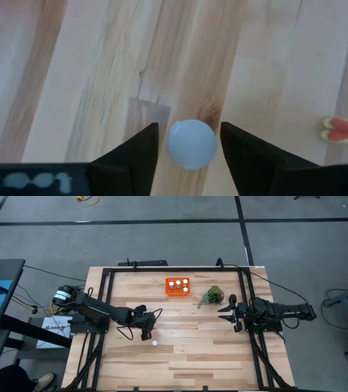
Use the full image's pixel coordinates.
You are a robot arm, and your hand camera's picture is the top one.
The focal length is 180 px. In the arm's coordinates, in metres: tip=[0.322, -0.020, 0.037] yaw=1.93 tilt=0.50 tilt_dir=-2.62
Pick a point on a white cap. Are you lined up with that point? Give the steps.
White cap: pixel (191, 144)
Spot straight below the gripper: (191, 130)
Offset right in the image ≈ 0.000 m
Offset up in the image ≈ -0.006 m
Image right, in the arm's axes = (cos(yaw), sin(yaw)) = (cos(1.93), sin(1.93)) = (-0.352, 0.936)
Image up, in the arm's axes = (-sin(yaw), cos(yaw)) = (-0.936, -0.352)
Move = offset right · image right + offset up · image up = 0.000 · (-0.352, 0.936) + (-0.006) · (-0.936, -0.352) = (0.006, 0.002) m
New position = tip + move = (0.322, -0.020) + (0.006, 0.002) = (0.328, -0.018) m
Distance to move = √(0.006² + 0.002²) = 0.006 m
Lined up (within 0.02 m)? 0.006 < 0.02, so yes
